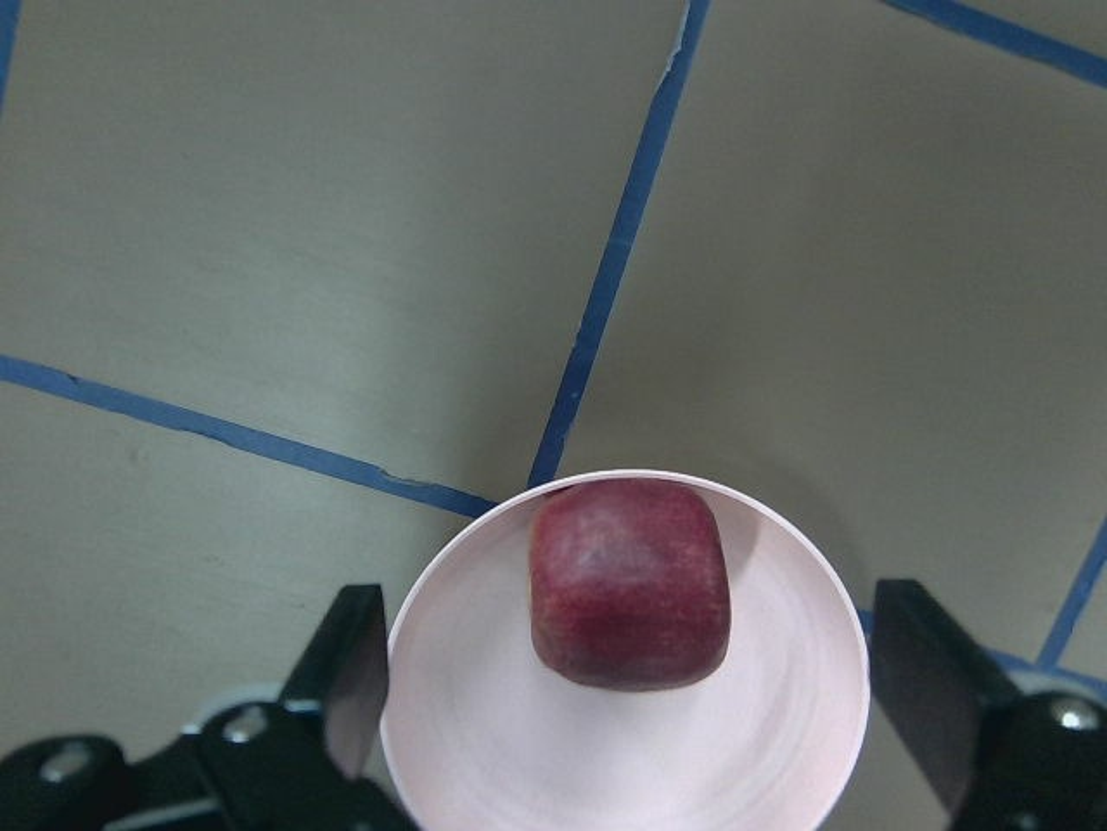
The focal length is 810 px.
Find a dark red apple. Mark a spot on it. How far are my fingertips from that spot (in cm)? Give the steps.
Where the fingertips would meet: pixel (625, 609), depth ≈ 15.9 cm
Dark red apple: pixel (628, 566), depth ≈ 26.4 cm
Forward = object depth − fingertip depth = 26.4 − 15.9 = 10.5 cm
Right of the fingertips ≈ 0.8 cm
Down from the fingertips ≈ 1.2 cm
Straight-line distance = √(forward² + right² + down²) = √(10.5² + 0.8² + 1.2²) = 10.6 cm
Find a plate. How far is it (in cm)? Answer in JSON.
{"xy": [497, 745], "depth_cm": 35.1}
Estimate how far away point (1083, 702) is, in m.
0.100
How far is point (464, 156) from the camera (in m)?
0.307
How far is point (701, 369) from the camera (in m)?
0.327
